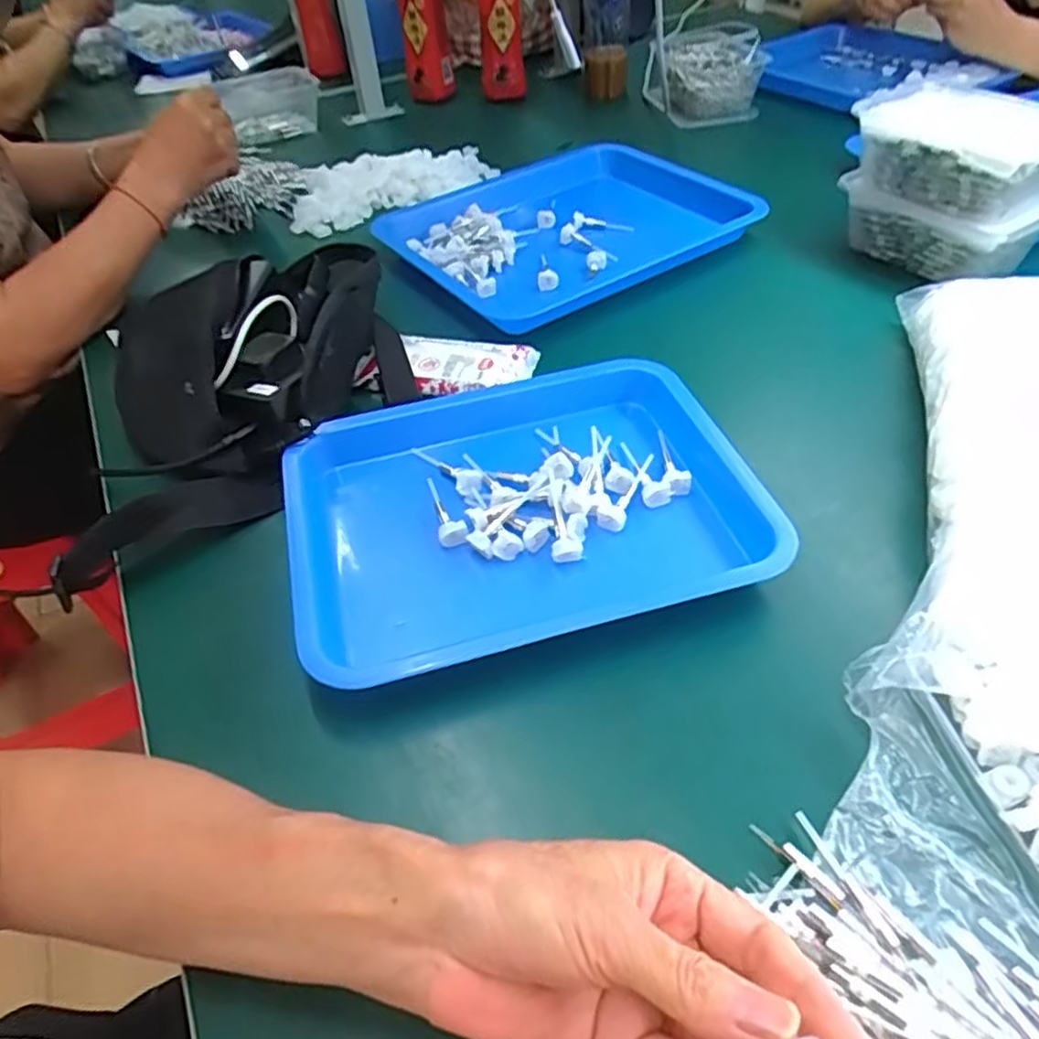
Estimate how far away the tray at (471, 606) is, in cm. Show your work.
Edge pixels: (295, 645), (786, 512)
Real span: about 32.4 cm
Span in the image = sqrt((786 - 295)^2 + (645 - 512)^2) = 509 px
Focal length: about 730 px
Distance from the camera = focal length * real span / span in the image = 730 * 32.4 / 509 = 46.5 cm
